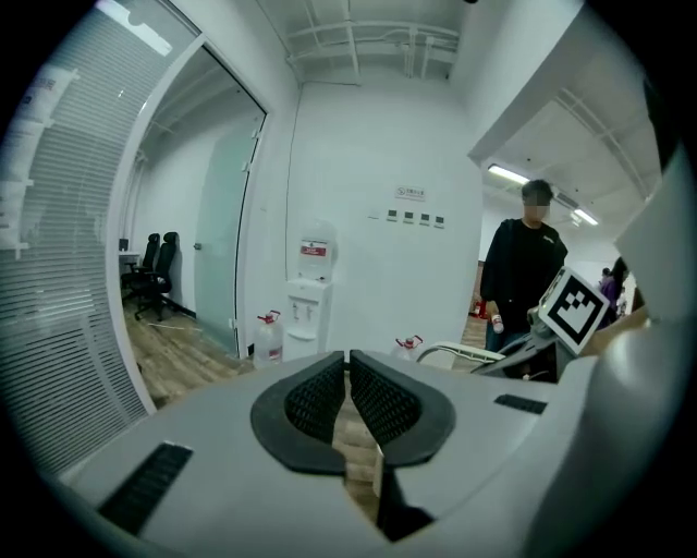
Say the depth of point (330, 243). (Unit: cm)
115.9cm.
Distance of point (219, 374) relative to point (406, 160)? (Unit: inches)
92.9in.
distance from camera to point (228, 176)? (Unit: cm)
118.4cm.
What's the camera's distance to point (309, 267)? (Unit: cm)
114.3cm.
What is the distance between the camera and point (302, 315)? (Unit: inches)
45.6in.
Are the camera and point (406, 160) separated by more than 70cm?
Yes.
